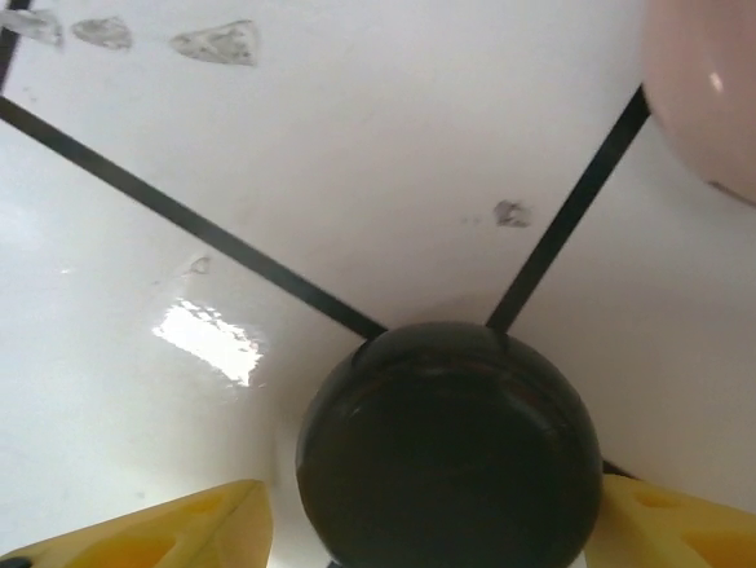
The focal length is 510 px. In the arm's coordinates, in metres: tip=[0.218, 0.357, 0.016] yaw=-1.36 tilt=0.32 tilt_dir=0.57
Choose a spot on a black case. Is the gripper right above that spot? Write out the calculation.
Black case: at (446, 466)
Where the gripper would land: (424, 504)
Gap right in the image ~ 0.006 m
Gap up in the image ~ 0.016 m
Image right, in the arm's axes = (cos(yaw), sin(yaw)) = (cos(-1.36), sin(-1.36)) = (0.209, -0.978)
Image up, in the arm's axes = (-sin(yaw), cos(yaw)) = (0.978, 0.209)
Move = gap right * image right + gap up * image up = 0.006 * (0.209, -0.978) + 0.016 * (0.978, 0.209) = (0.017, -0.003) m
New position = tip + move = (0.218, 0.357) + (0.017, -0.003) = (0.235, 0.354) m
Length of the move = sqrt(0.017**2 + (-0.003)**2) = 0.017 m
Lined up (within 0.02 m)? 0.017 < 0.02, so yes
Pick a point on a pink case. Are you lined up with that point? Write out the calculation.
Pink case: at (750, 104)
Where the gripper would land: (424, 504)
Gap right in the image ~ 0.043 m
Gap up in the image ~ 0.064 m
Image right, in the arm's axes = (cos(yaw), sin(yaw)) = (cos(-1.36), sin(-1.36)) = (0.209, -0.978)
Image up, in the arm's axes = (-sin(yaw), cos(yaw)) = (0.978, 0.209)
Move = gap right * image right + gap up * image up = 0.043 * (0.209, -0.978) + 0.064 * (0.978, 0.209) = (0.072, -0.029) m
New position = tip + move = (0.218, 0.357) + (0.072, -0.029) = (0.290, 0.328) m
Length of the move = sqrt(0.072**2 + (-0.029)**2) = 0.078 m
Lined up (within 0.02 m)? 0.078 >= 0.02, so no
